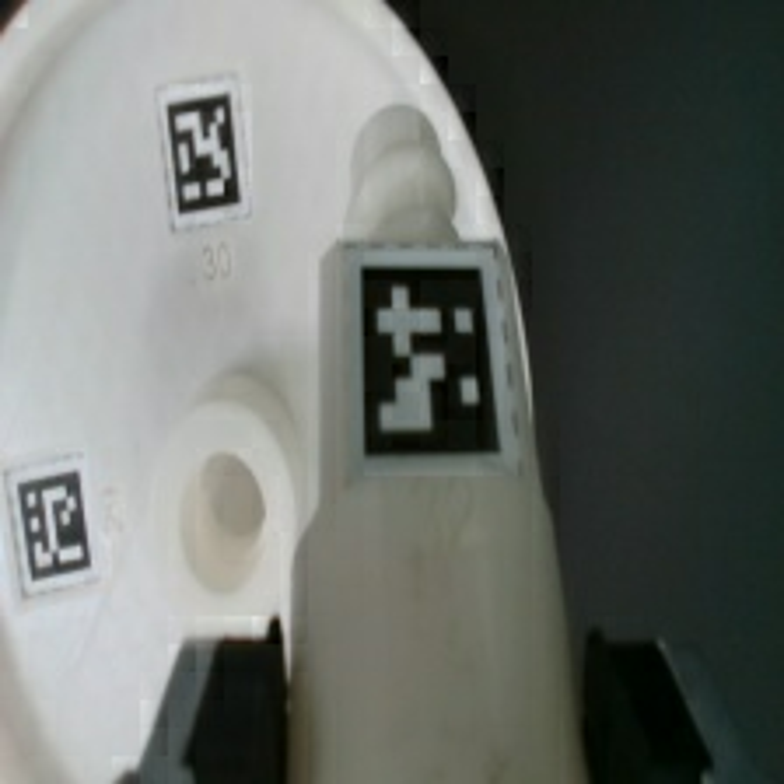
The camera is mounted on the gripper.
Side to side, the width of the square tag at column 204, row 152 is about 1.0 in.
